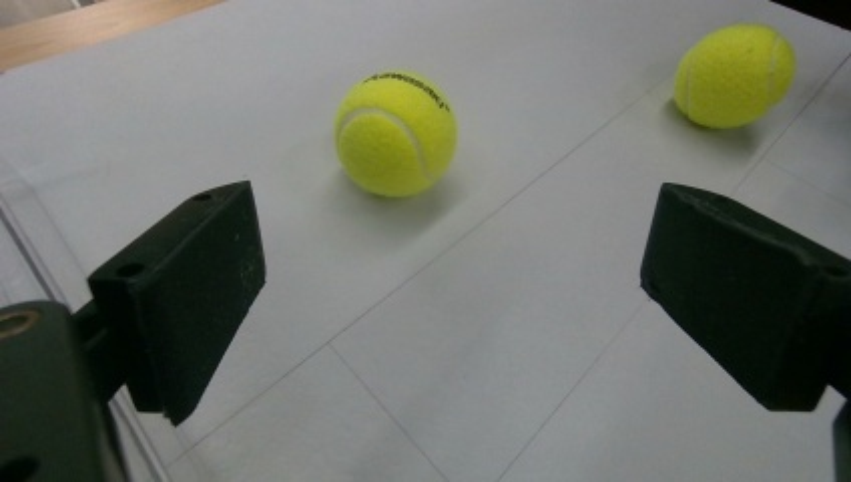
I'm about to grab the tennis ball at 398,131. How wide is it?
Roughly 6.1 centimetres
